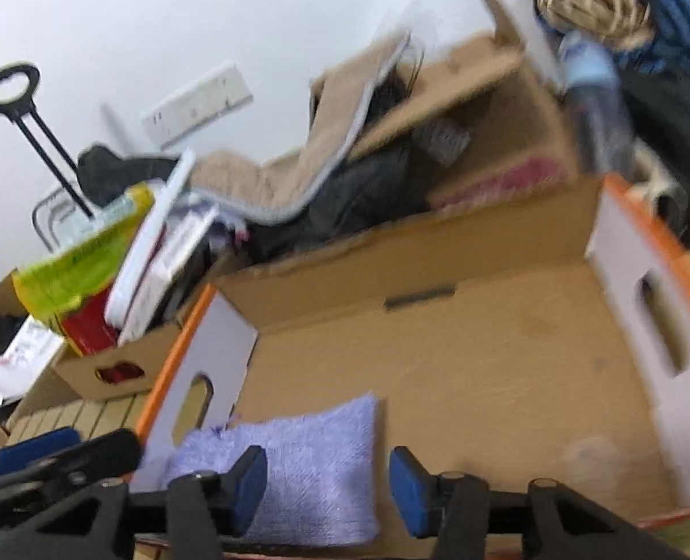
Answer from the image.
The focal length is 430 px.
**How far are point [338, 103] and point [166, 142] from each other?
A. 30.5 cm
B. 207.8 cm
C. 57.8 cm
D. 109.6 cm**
C.

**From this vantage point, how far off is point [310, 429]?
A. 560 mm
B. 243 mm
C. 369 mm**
B.

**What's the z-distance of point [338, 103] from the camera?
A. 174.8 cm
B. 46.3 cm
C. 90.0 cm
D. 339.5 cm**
B.

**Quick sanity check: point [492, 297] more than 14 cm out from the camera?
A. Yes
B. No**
A.

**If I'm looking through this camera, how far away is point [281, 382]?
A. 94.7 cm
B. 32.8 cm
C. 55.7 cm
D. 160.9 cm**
B.

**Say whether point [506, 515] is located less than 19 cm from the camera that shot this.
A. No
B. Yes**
B.

